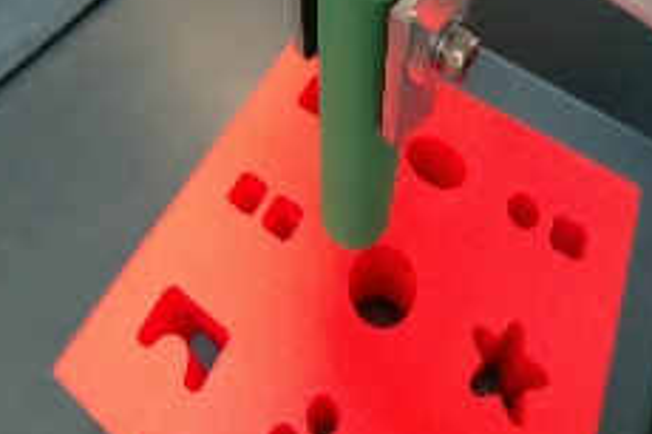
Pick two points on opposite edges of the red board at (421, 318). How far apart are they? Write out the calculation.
Real size ≈ 24.7 cm
Opposite edges: (128, 264), (610, 354)
Size in pixels = √((610 − 128)² + (354 − 264)²) = 490 px
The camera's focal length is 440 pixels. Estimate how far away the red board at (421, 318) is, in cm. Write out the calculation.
Distance from the camera = focal length × real size / size in pixels = 440 × 24.7 / 490 = 22.2 cm
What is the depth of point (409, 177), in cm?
25.9
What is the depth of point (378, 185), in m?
0.17
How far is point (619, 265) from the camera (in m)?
0.23
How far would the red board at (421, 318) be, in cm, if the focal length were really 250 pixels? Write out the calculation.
Distance from the camera = focal length × real size / size in pixels = 250 × 24.7 / 490 = 12.6 cm
